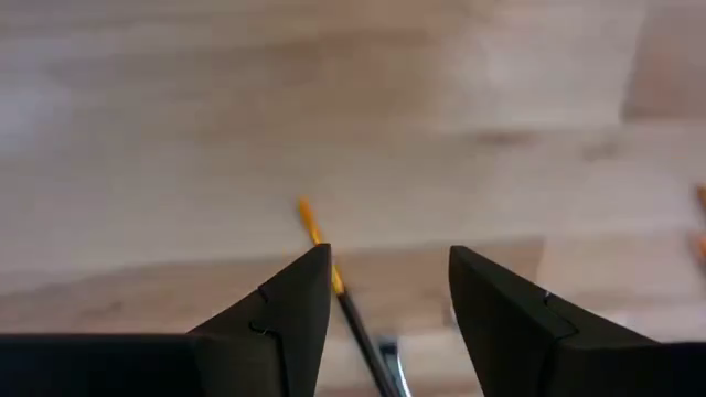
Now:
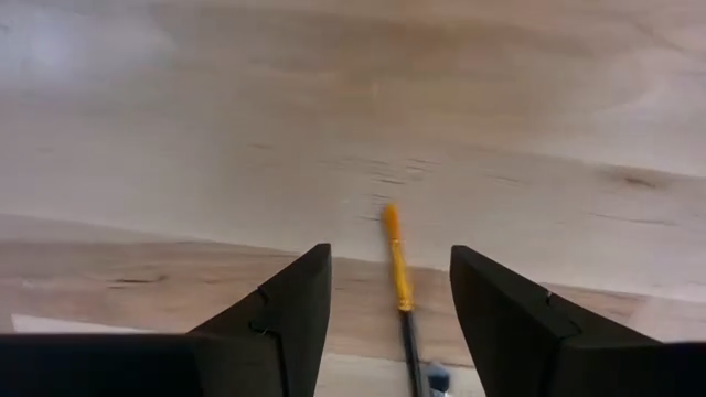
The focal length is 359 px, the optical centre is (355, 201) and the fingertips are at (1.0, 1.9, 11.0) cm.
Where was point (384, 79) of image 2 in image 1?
[264, 91]
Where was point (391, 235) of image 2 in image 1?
[309, 227]
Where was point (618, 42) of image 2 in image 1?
[454, 26]
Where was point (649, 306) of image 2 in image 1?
[547, 247]
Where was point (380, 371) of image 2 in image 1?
[331, 349]
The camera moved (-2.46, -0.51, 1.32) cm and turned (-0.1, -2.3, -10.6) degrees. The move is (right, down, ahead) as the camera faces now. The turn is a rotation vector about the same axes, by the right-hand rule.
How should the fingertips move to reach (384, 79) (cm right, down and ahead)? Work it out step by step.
Match in image 1: (264, 91)
Lens distortion: small
Without the rotation = (264, 91) rotated by (0.1, 2.3, 10.6) degrees = (301, 78)
Parallax in x = 301 − 384 = -83 px
Pixels from centre = 301 − 355 = -54 px
Depth = (focal length × move right − pixels from centre × move ahead) / parallax = (359 × (-2.46) − (-54) × 1.32) / (-83) = (-883.14 − (-71.28)) / (-83) = -811.86 / (-83) = 9.8 cm
Right of the camera = (x − centre x) × depth / focal length = (384 − 355) × 9.8 / 359 = 0.8 cm
Down from the camera = (y − centre y) × depth / focal length = (79 − 201) × 9.8 / 359 = -3.3 cm
Offset = (right, down, depth) − fingertips = (0.8, -3.3, 9.8) − (1.0, 1.9, 11.0) = (-0.2, -5.2, -1.2) cm
Between the fingers? no
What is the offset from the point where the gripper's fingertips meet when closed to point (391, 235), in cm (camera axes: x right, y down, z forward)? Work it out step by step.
Match in image 1: (309, 227)
Lens distortion: small
Without the rotation = (309, 227) rotated by (0.1, 2.3, 10.6) degrees = (320, 219)
Parallax in x = 320 − 391 = -71 px
Pixels from centre = 320 − 355 = -35 px
Depth = (focal length × move right − pixels from centre × move ahead) / parallax = (359 × (-2.46) − (-35) × 1.32) / (-71) = (-883.14 − (-46.2)) / (-71) = -836.94 / (-71) = 11.8 cm
Right of the camera = (x − centre x) × depth / focal length = (391 − 355) × 11.8 / 359 = 1.2 cm
Down from the camera = (y − centre y) × depth / focal length = (235 − 201) × 11.8 / 359 = 1.1 cm
Offset = (right, down, depth) − fingertips = (1.2, 1.1, 11.8) − (1.0, 1.9, 11.0) = (0.2, -0.8, 0.8) cm
Between the fingers? maybe
